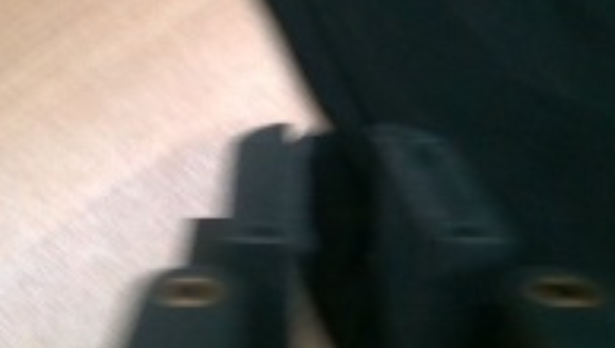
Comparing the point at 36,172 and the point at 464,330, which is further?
the point at 36,172

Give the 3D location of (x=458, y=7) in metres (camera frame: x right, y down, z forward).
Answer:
(0.026, -0.029, 0.121)

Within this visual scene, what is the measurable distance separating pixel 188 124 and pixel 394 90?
36 millimetres

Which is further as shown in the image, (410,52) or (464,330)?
(410,52)

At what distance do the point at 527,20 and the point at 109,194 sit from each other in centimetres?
7.8

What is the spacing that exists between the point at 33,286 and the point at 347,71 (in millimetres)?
63

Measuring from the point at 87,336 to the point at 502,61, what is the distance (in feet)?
0.27

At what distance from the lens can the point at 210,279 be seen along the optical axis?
72mm

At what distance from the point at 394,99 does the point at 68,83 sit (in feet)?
0.19

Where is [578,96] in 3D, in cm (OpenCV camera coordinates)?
(4.3, -1.3, 11.3)

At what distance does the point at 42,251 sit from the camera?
0.11 meters

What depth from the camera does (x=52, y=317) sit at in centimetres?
11.0

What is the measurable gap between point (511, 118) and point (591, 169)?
1.4cm

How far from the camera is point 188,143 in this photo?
0.12 meters

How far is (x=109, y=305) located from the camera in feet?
0.37

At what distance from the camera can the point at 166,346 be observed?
63 millimetres

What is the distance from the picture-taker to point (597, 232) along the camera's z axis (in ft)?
0.34

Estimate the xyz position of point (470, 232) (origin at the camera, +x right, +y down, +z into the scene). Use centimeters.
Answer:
(1.8, 0.6, 7.8)

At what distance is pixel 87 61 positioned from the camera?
12.2 centimetres

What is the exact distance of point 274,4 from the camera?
0.11 metres
